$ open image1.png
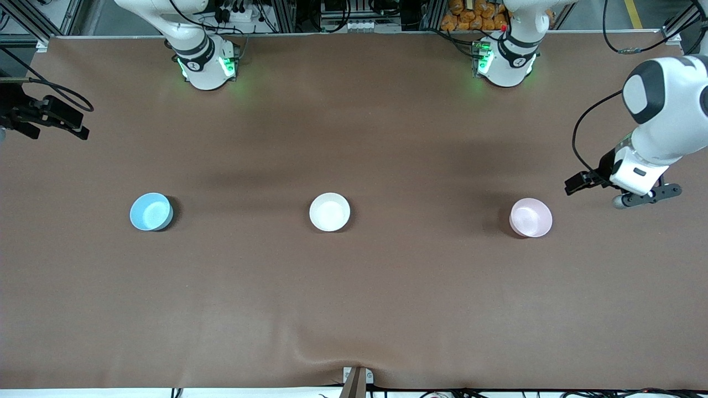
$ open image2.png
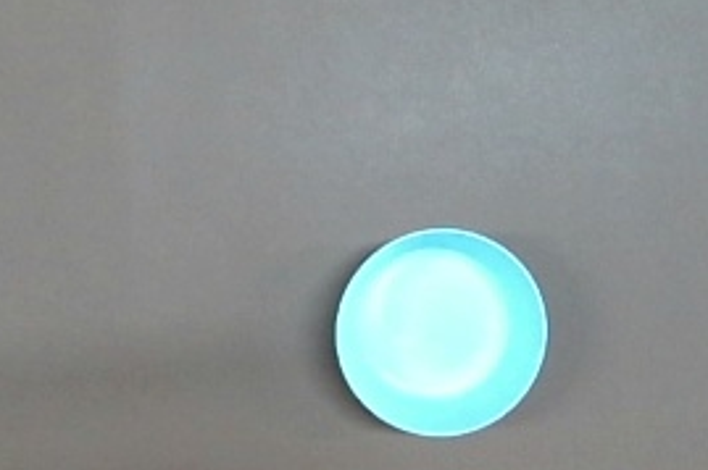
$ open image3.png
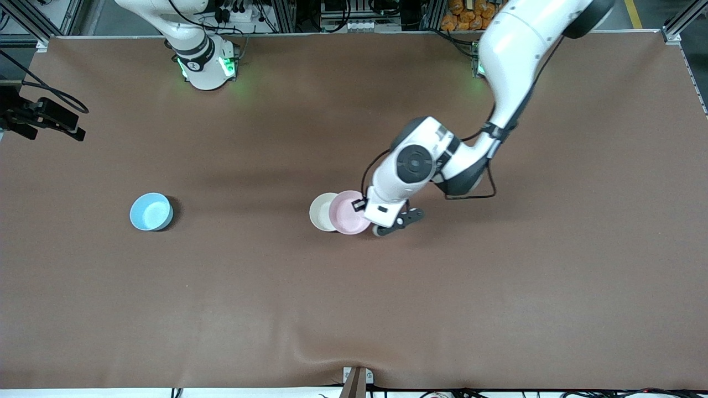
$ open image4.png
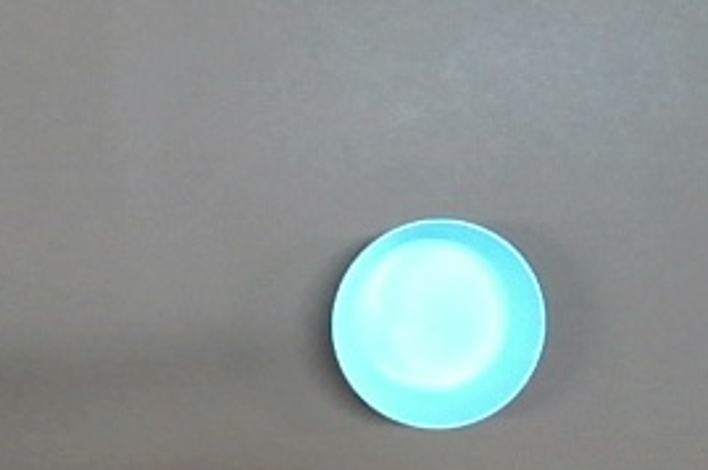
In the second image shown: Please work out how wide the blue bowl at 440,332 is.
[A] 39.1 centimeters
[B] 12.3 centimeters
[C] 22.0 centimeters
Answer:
B
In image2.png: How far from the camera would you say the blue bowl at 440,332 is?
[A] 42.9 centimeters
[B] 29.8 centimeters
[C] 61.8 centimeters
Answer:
C
